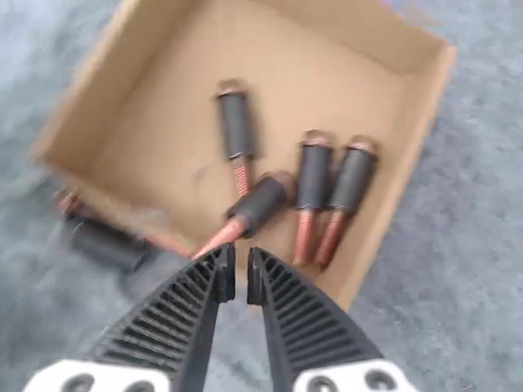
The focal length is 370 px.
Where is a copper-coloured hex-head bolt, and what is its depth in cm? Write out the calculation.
Location: (356, 169)
Opposite edges: (328, 264), (366, 136)
Span in the image = √((366 − 328)² + (264 − 136)²) = 134 px
Actual span ≈ 7.9 cm
Distance from the camera = focal length × actual span ÷ span in the image = 370 × 7.9 ÷ 134 = 21.8 cm
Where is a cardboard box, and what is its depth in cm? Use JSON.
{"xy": [340, 67], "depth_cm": 23.2}
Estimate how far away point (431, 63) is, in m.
0.210
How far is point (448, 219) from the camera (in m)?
0.221
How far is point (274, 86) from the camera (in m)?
0.226
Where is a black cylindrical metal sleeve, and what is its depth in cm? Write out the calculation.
Location: (313, 177)
Opposite edges: (311, 208), (316, 146)
Span in the image = √((316 − 311)² + (208 − 146)²) = 62 px
Actual span ≈ 3.6 cm
Distance from the camera = focal length × actual span ÷ span in the image = 370 × 3.6 ÷ 62 = 21.5 cm
